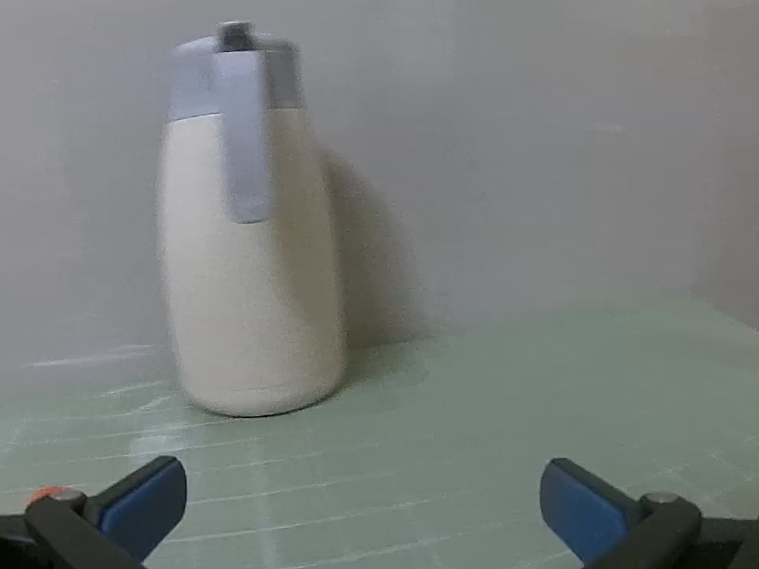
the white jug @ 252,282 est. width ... 11.8 cm
